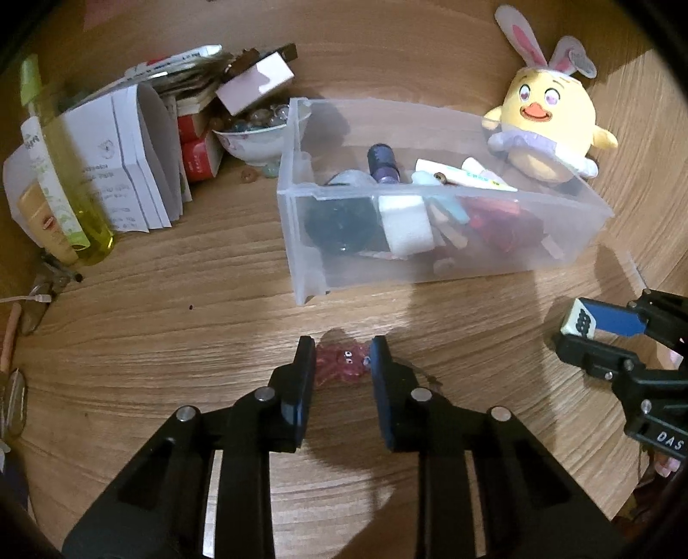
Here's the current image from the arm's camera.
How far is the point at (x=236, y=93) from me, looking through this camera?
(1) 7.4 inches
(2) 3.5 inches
(1)

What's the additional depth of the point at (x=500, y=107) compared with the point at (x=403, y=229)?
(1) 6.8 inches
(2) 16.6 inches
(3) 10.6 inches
(1)

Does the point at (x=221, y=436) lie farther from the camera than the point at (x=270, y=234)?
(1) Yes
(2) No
(2)

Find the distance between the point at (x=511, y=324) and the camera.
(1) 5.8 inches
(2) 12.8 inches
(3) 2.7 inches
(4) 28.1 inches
(1)

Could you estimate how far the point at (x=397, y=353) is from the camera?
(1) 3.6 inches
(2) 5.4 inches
(2)

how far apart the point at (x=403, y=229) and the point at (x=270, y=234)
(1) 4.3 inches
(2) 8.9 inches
(1)

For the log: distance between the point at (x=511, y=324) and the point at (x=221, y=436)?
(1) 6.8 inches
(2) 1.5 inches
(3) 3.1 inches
(1)

